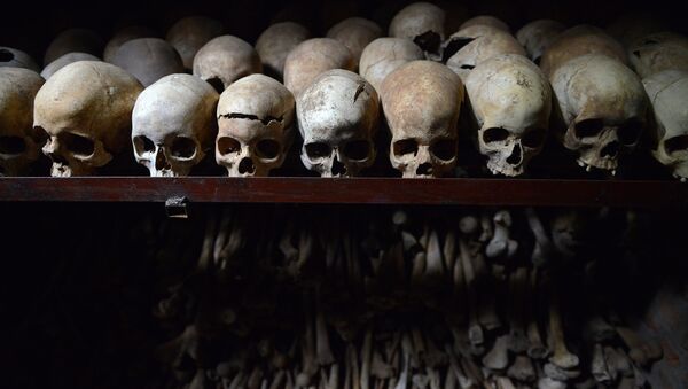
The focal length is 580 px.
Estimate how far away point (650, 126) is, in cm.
81.0
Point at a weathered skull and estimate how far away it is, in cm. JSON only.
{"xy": [509, 111], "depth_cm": 79.8}
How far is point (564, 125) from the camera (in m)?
0.838
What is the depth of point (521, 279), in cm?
106.7
